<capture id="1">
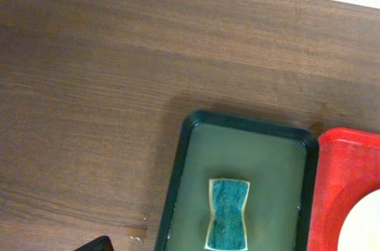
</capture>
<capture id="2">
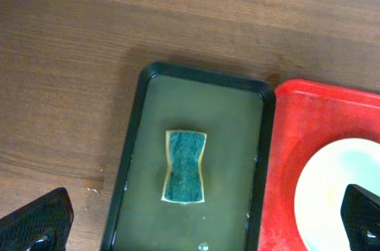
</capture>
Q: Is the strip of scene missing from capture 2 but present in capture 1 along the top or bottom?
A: top
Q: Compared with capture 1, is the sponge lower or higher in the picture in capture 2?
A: higher
